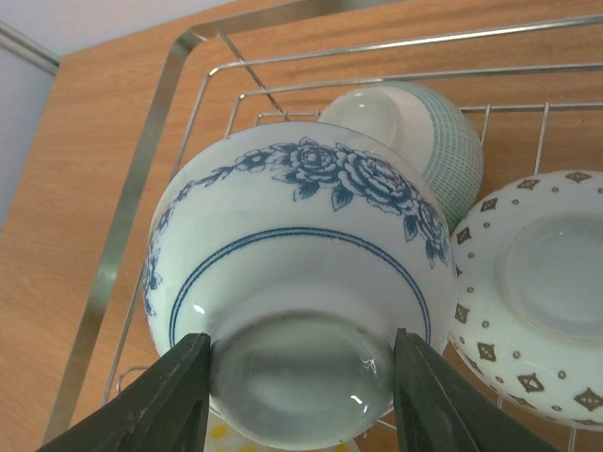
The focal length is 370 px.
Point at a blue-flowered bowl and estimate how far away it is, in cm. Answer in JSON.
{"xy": [301, 245], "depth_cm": 8.7}
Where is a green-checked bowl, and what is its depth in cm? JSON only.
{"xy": [443, 141], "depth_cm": 18.6}
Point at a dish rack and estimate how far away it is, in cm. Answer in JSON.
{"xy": [130, 196], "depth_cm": 23.7}
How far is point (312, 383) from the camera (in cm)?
9.0
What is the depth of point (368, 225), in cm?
9.1
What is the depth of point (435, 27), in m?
0.279
